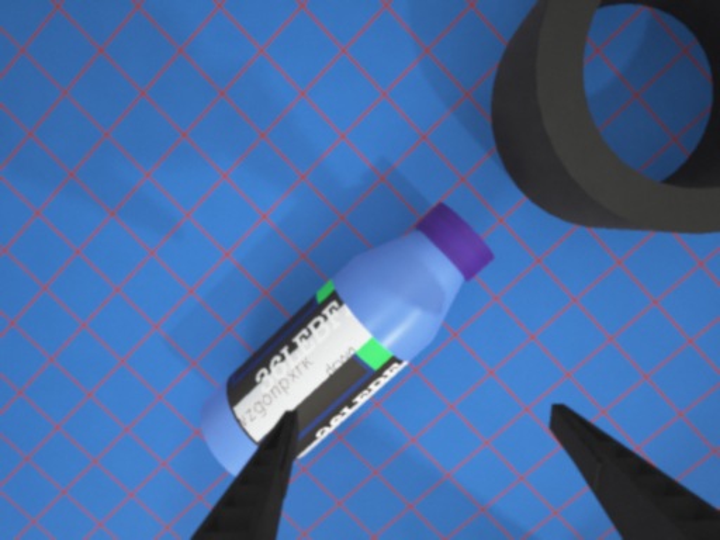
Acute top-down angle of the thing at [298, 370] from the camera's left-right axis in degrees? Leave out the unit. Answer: 44
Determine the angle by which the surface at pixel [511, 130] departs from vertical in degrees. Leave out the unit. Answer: 0
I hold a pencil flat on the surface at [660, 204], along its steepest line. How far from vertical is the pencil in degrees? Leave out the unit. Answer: 90
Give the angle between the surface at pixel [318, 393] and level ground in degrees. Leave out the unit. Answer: 8
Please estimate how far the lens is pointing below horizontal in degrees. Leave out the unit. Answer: 82
